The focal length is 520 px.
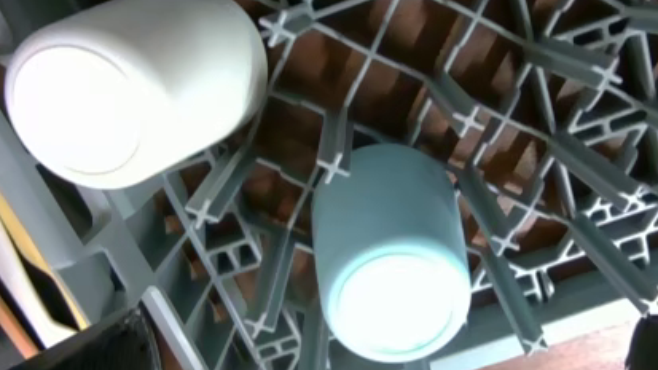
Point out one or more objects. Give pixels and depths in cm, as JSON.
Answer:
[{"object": "white cup", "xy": [131, 90], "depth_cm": 17.4}, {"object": "light blue cup", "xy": [387, 255], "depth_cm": 19.7}]

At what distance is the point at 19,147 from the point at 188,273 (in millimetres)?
130

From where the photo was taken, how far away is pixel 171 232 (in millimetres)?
299

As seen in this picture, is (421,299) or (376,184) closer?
(421,299)

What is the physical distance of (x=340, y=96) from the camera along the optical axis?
0.276 metres

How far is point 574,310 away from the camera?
29.3 centimetres

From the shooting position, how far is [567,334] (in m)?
0.294

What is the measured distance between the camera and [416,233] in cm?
19.9

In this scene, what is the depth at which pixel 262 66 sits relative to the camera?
242 millimetres

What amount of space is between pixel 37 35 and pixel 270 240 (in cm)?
15.1

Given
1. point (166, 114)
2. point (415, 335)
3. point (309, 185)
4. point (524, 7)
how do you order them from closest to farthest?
point (166, 114) → point (415, 335) → point (524, 7) → point (309, 185)

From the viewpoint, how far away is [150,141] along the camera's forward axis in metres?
0.183

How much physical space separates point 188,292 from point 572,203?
217 millimetres

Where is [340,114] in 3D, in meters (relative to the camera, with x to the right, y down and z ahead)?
(0.006, -0.036, 0.259)

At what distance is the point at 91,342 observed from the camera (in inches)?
3.33

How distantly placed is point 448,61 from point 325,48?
64mm

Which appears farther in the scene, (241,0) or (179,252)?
(179,252)

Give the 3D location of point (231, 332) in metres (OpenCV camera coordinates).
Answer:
(-0.054, 0.084, 0.311)
